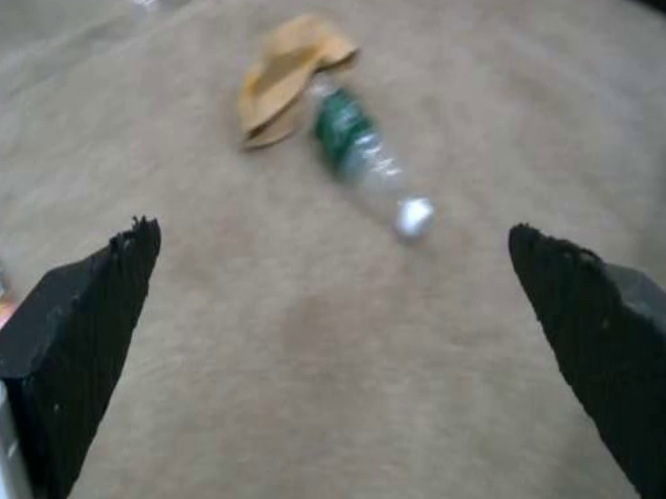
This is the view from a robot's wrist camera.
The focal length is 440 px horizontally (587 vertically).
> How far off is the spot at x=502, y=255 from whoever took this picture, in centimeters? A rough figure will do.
Maybe 50 cm.
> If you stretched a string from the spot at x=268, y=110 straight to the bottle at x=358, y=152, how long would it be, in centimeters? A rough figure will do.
roughly 11 cm
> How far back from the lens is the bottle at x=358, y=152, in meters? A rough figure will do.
It's about 0.47 m away.
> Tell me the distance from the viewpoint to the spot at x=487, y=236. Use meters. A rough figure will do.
Somewhere near 0.51 m.
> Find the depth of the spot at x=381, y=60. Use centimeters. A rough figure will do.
Roughly 67 cm.
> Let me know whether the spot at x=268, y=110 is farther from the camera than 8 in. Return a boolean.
true
